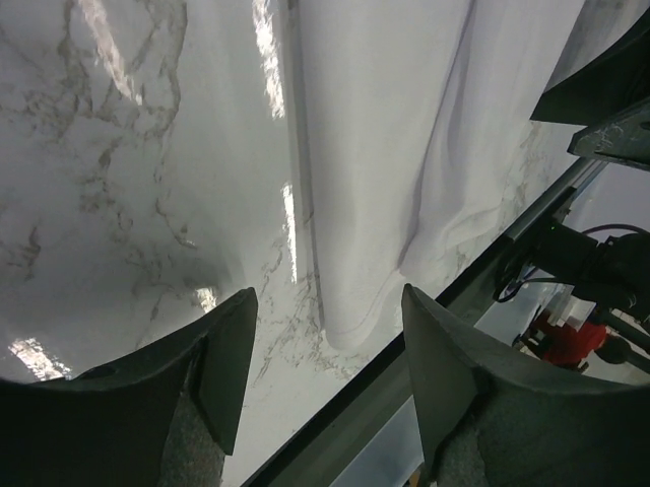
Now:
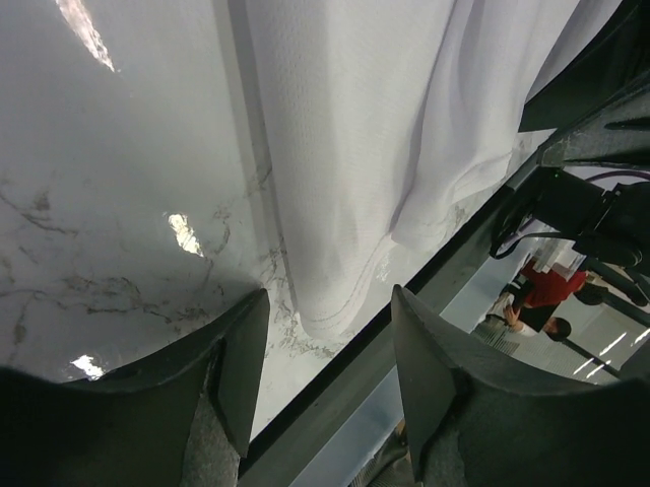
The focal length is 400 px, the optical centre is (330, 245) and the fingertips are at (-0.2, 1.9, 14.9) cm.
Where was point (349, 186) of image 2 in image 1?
[366, 228]
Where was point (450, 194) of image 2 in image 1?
[445, 236]
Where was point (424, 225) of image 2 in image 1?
[425, 261]
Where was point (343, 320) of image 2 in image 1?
[360, 334]
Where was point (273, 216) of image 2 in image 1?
[311, 248]
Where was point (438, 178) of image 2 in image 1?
[435, 224]
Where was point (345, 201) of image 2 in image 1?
[363, 239]
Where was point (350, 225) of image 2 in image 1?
[366, 257]
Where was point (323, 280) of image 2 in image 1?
[346, 298]
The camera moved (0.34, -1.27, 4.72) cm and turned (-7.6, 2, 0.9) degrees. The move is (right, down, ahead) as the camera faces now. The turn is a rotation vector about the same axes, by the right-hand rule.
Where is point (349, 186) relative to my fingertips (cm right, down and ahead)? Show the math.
In image 1: (366, 228)
Lens distortion: small, but the shift is too small to rely on once the turn is undone
Depth by eye ≈ 14.1 cm
Right of the camera = (x - centre x) * depth / focal length = (349 - 330) * 14.1 / 400 = 0.7 cm
Down from the camera = (y - centre y) * depth / focal length = (186 - 245) * 14.1 / 400 = -2.1 cm
From the fingertips = (right, down, depth) - fingertips = (0.7, -2.1, 14.1) - (-0.2, 1.9, 14.9) = (0.9, -4.0, -0.8) cm
Would closing now pinch that exact spot? no
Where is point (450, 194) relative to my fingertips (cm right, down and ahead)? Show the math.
In image 1: (445, 236)
Lens distortion: small
Corrected for the turn = (445, 236) rotated by (7.6, -2, -0.9) degrees = (431, 181)
Shift in x = 431 - 450 = -19 px
Pixels from centre = 431 - 330 = 101 px
Depth = (focal length * move right - pixels from centre * move ahead) / shift = (400 * 0.34 - 101 * 4.72) / (-19) = (136 - 476.72) / (-19) = -340.72 / (-19) = 17.9 cm
Right of the camera = (x - centre x) * depth / focal length = (450 - 330) * 17.9 / 400 = 5.4 cm
Down from the camera = (y - centre y) * depth / focal length = (194 - 245) * 17.9 / 400 = -2.3 cm
From the fingertips = (right, down, depth) - fingertips = (5.4, -2.3, 17.9) - (-0.2, 1.9, 14.9) = (5.6, -4.2, 3.0) cm
Would closing now pinch that exact spot? no
